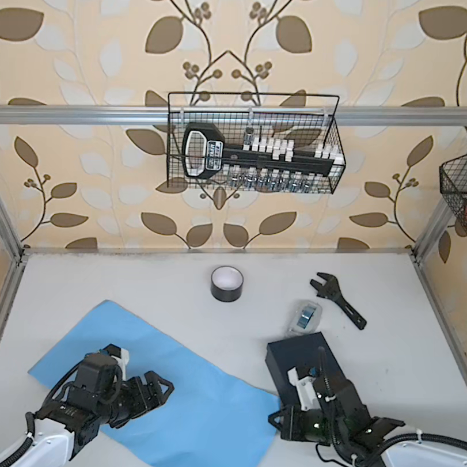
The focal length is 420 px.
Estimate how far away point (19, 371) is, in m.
0.995
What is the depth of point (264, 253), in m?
1.237
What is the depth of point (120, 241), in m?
1.243
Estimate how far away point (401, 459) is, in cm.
59.9
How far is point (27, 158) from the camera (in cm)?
103.9
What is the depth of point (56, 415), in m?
0.625
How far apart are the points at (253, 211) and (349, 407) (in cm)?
62.2
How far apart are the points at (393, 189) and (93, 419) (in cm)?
93.3
